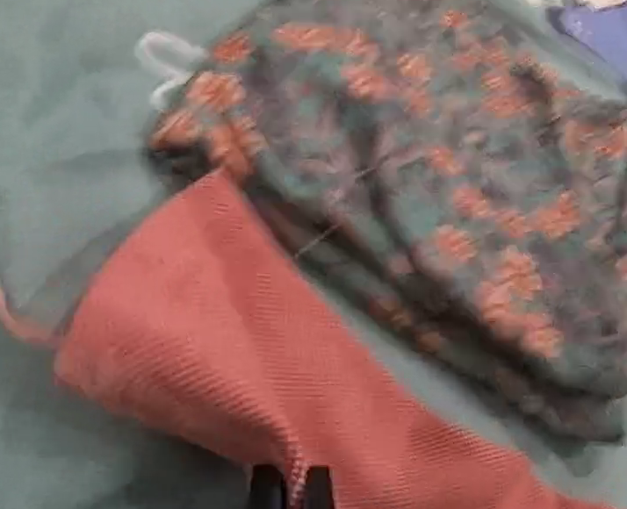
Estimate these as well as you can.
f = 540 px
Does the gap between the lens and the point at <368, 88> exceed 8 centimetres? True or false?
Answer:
True.
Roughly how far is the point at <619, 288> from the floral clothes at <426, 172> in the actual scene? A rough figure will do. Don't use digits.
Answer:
Ten centimetres.
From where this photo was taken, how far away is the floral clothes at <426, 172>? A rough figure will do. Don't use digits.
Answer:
Nineteen centimetres.
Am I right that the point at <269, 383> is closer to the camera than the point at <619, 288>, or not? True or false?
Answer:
True.
